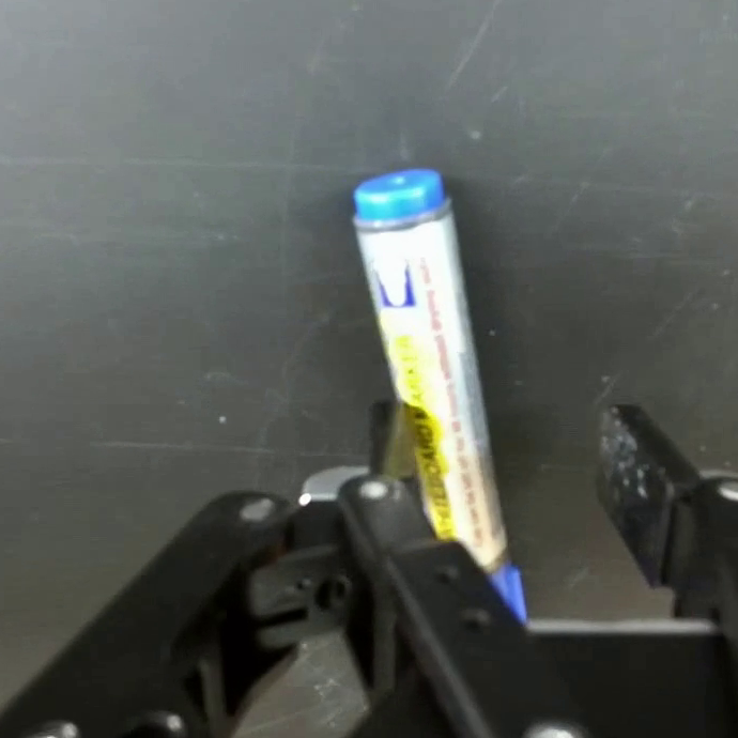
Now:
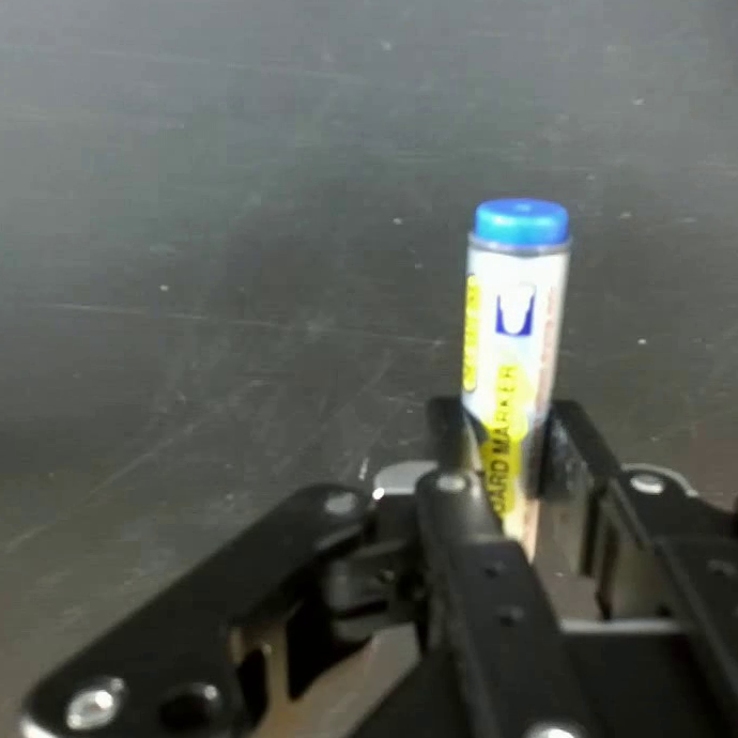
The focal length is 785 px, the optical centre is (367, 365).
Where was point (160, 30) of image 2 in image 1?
[214, 134]
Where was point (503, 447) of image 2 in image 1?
moved
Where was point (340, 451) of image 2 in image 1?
hidden
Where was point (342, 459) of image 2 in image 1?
hidden
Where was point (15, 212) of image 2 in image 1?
[53, 344]
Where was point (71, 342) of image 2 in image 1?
[118, 484]
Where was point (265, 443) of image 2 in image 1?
hidden
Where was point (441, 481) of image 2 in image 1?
on the gripper
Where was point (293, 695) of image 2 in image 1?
on the gripper
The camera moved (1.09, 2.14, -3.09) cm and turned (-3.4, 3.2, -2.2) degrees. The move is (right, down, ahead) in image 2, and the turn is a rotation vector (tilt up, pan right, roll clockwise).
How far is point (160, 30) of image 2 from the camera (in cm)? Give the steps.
Match in image 1: (214, 134)
Lens distortion: small
Without the rotation = (214, 134) rotated by (3.4, -3.2, 2.2) degrees = (175, 72)
Parallax in y = 72 - 30 = 42 px
Pixels from centre = 72 - 365 = -293 px
Depth = (focal length * move down - pixels from centre * move ahead) / parallax = (785 * 2.14 - (-293) * (-3.09)) / 42 = (1679.9 - 905.37) / 42 = 774.53 / 42 = 18.4 cm
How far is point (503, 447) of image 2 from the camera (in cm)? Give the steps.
Match in image 1: it moved, so can't triangulate
Depth by eye ≈ 15.8 cm
